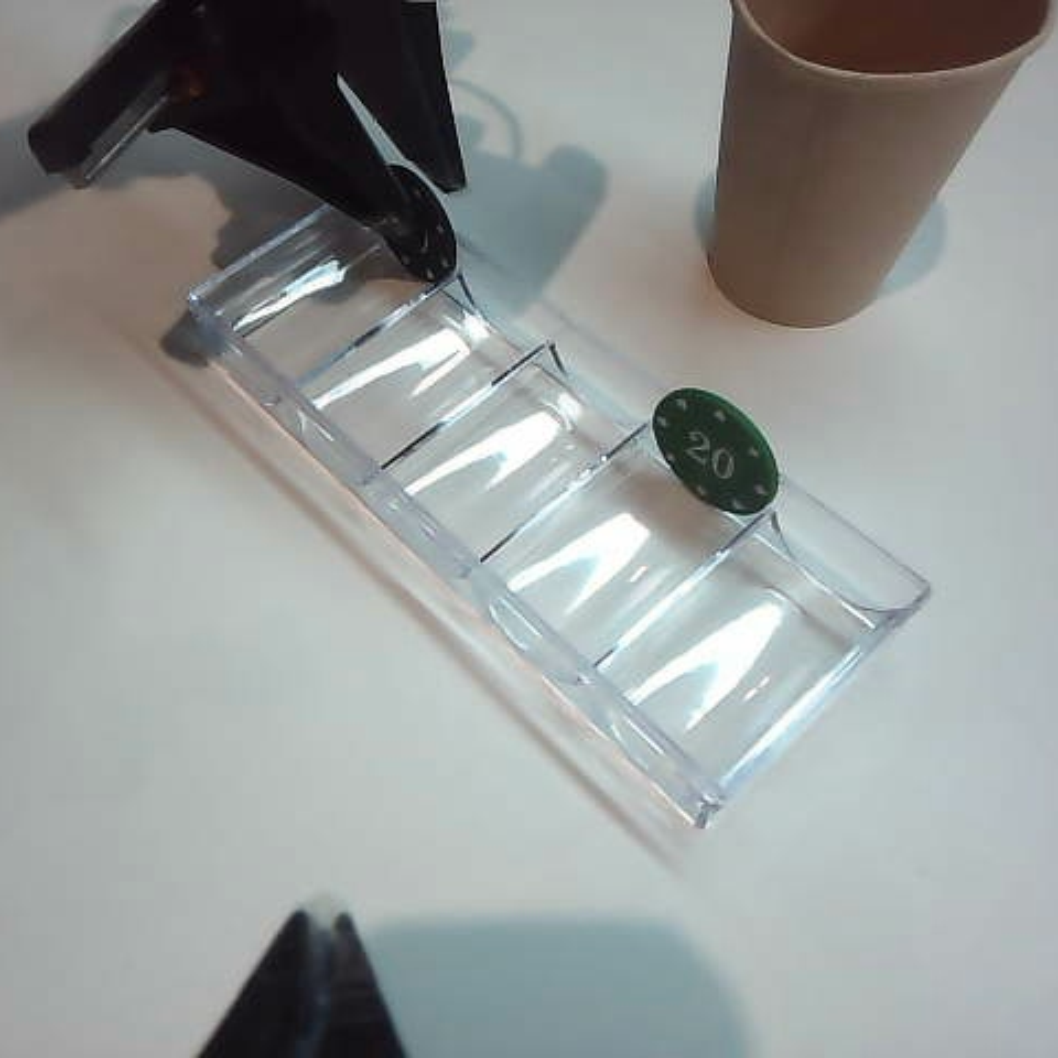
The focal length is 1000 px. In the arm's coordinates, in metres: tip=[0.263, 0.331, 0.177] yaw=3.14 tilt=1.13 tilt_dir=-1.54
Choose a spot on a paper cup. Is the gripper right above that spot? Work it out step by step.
Paper cup: pixel (865, 166)
Spot straight below the gripper: below the picture
Error right in the picture ≈ 0.113 m
Error up in the picture ≈ 0.195 m
Picture right, in the arm's axes = (cos(yaw), sin(yaw)) = (cos(3.14), sin(3.14)) = (-1.000, 0.002)
Picture up, in the arm's axes = (-sin(yaw), cos(yaw)) = (-0.002, -1.000)
Move = error right × picture right + error up × picture up = 0.113 × (-1.000, 0.002) + 0.195 × (-0.002, -1.000) = (-0.113, -0.195) m
Goal = tip + move = (0.263, 0.331) + (-0.113, -0.195) = (0.150, 0.136) m
Distance to move = √((-0.113)² + (-0.195)²) = 0.225 m
Lined up (within 0.02 m)? 0.225 ≥ 0.02, so no
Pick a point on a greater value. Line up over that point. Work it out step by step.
Greater value: pixel (422, 221)
Spot straight below the gripper: below the picture
Error right in the picture ≈ -0.001 m
Error up in the picture ≈ 0.222 m
Picture right, in the arm's axes = (cos(yaw), sin(yaw)) = (cos(3.14), sin(3.14)) = (-1.000, 0.002)
Picture up, in the arm's axes = (-sin(yaw), cos(yaw)) = (-0.002, -1.000)
Move = error right × picture right + error up × picture up = -0.001 × (-1.000, 0.002) + 0.222 × (-0.002, -1.000) = (0.001, -0.222) m
Goal = tip + move = (0.263, 0.331) + (0.001, -0.222) = (0.264, 0.109) m
Distance to move = √(0.001² + (-0.222)²) = 0.222 m
Already lined up (within 0.02 m)? 0.222 ≥ 0.02, so no
